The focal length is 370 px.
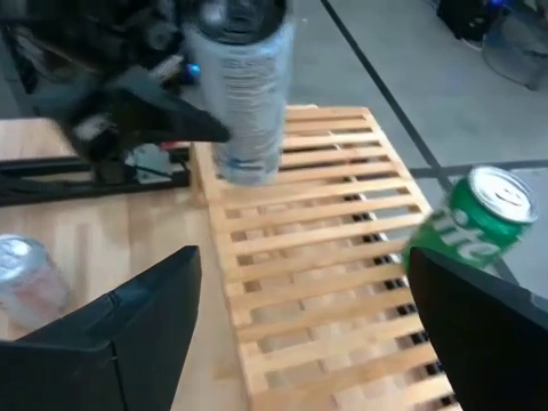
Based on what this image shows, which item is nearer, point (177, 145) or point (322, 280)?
point (322, 280)

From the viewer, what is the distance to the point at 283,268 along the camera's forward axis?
0.35m

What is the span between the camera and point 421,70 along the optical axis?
2.70 meters

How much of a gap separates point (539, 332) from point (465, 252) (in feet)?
0.86

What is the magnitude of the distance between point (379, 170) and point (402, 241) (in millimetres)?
102

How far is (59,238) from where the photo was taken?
517mm

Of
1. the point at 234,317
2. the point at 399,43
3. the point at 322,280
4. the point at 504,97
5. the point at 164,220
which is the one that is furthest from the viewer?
the point at 399,43

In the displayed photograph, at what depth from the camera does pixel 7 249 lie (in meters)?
0.37

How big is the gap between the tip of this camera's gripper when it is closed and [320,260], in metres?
0.26

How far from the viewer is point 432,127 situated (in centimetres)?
227.8

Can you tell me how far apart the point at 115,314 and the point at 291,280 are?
0.29m

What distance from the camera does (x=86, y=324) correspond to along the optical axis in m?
0.06

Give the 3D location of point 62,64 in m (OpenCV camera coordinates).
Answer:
(-0.184, -0.123, 0.323)

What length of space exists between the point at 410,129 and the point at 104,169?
204.6 cm

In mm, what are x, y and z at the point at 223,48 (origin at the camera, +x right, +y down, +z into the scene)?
(-26, -81, 191)

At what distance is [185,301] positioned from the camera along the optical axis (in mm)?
91

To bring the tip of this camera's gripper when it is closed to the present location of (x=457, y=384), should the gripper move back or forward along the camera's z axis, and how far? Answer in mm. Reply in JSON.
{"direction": "back", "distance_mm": 25}

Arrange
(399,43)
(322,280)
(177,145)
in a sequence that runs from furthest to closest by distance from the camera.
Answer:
(399,43)
(177,145)
(322,280)

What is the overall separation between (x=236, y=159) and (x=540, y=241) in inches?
81.92

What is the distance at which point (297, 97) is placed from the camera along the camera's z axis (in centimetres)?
227.3

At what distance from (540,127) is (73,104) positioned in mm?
3015

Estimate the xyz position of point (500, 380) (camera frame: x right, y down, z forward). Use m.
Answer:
(0.044, 0.034, 0.070)

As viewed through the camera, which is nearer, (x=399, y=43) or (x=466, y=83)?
(x=466, y=83)

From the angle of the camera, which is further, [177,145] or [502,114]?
[502,114]

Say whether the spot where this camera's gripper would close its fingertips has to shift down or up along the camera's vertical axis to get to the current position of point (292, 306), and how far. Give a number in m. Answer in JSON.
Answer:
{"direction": "down", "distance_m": 0.072}

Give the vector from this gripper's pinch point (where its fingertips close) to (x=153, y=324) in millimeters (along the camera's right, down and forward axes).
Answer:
(-36, 6, -36)

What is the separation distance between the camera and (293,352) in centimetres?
30.6
